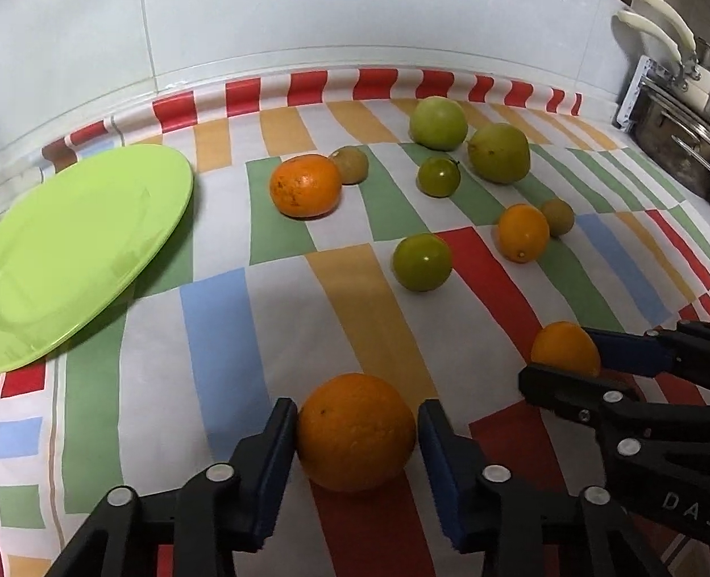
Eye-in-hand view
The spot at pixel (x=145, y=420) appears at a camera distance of 0.12m.
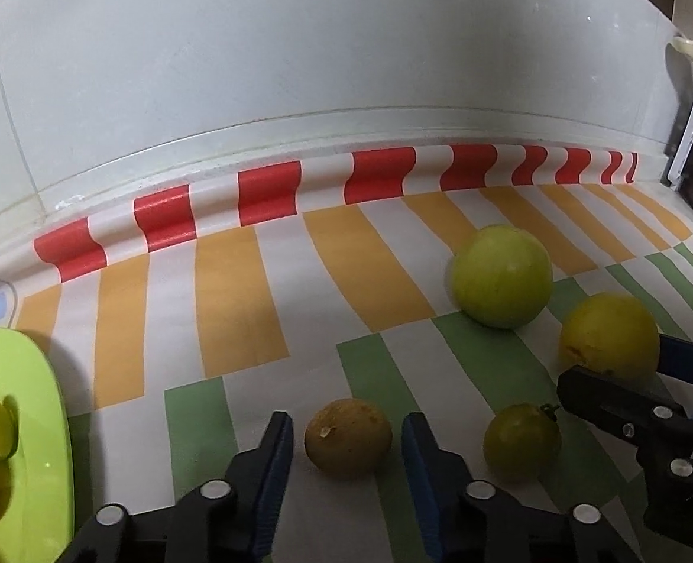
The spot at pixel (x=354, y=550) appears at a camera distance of 0.09m.
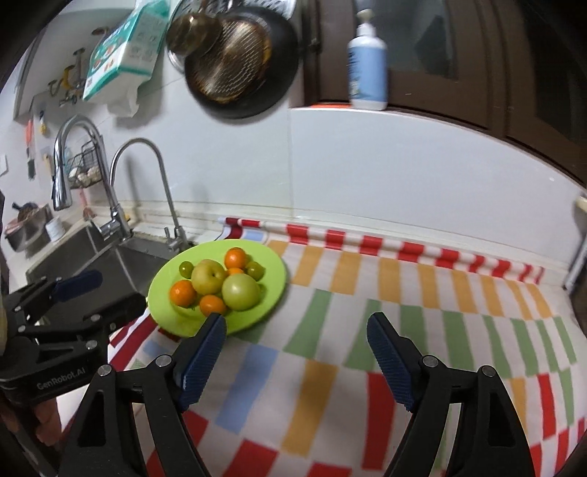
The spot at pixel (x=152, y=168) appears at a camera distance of 0.48m.
